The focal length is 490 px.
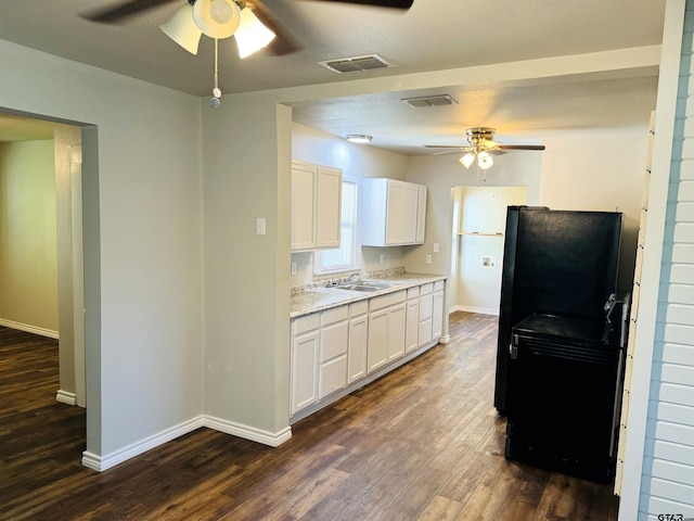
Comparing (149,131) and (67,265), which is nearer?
(149,131)

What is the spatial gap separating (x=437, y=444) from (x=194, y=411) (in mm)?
1819

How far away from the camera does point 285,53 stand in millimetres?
2490

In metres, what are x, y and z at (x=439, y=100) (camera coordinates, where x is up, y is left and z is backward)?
(1.03, -0.60, -3.16)

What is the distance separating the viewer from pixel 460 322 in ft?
25.4

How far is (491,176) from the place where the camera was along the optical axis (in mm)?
5945

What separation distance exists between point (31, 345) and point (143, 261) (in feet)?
12.2

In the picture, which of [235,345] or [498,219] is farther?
[498,219]

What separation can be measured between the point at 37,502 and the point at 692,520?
3193 millimetres

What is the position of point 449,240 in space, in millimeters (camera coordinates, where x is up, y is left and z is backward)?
(260, -1329, -6348)

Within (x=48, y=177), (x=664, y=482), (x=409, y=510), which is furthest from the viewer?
(x=48, y=177)

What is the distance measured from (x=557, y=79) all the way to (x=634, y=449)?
1783mm

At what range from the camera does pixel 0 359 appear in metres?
5.25

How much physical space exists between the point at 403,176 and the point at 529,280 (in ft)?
10.2

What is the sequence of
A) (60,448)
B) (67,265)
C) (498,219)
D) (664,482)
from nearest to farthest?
(664,482), (60,448), (67,265), (498,219)

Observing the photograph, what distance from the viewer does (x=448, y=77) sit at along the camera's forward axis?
272 centimetres

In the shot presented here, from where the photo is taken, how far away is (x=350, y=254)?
5.58m

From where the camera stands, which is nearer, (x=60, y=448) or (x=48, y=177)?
(x=60, y=448)

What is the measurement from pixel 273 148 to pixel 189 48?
4.94 feet

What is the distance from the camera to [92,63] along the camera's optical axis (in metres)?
2.78

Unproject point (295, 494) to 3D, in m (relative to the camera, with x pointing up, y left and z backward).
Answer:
(-1.36, 0.30, -2.85)

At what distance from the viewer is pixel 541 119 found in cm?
397

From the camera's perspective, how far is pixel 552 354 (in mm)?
3166
